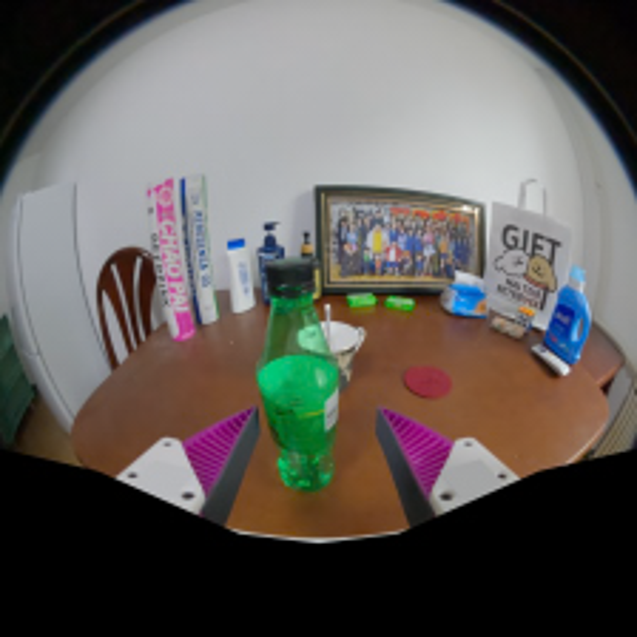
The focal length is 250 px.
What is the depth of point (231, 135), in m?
0.646
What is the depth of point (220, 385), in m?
0.406
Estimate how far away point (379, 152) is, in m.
0.690
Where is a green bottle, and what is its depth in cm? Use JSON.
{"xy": [297, 373], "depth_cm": 16.1}
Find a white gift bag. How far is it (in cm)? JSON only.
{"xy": [518, 271], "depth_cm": 56.0}
